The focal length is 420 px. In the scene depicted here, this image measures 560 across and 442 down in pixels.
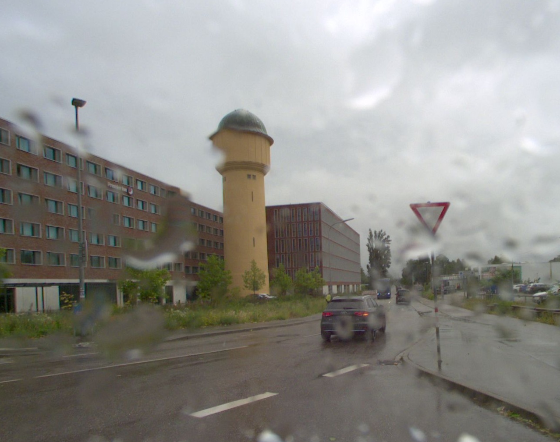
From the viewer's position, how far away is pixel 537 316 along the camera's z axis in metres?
16.3

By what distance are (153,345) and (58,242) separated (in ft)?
148

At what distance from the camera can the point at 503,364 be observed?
6.80m

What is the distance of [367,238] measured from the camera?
8.78 m

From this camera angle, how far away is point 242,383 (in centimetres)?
689

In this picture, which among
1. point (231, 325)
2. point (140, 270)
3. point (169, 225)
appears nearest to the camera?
point (231, 325)

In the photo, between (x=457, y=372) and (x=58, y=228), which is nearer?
(x=457, y=372)

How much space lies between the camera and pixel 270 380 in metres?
7.09

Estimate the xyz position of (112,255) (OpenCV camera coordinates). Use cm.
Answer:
(-2251, 496, 6110)

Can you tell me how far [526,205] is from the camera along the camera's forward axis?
7.57 metres

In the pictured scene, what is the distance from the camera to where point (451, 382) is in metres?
6.06

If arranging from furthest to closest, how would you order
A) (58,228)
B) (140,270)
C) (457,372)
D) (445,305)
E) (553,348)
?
(58,228) > (445,305) > (140,270) > (553,348) > (457,372)

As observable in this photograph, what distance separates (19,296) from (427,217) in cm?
4955

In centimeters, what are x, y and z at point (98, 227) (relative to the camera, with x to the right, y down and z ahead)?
(-2338, 123, 5937)

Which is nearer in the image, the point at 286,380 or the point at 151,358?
the point at 286,380

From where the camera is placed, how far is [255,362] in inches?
348

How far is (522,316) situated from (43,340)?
19671 mm

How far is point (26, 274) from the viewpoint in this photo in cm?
4852

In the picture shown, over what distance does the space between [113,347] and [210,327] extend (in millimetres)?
4480

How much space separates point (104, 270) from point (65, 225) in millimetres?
7896

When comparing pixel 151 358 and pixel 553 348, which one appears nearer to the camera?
pixel 553 348

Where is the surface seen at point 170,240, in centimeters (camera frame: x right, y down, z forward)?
(-1819, 359, 7522)

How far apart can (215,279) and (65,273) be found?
2497 cm
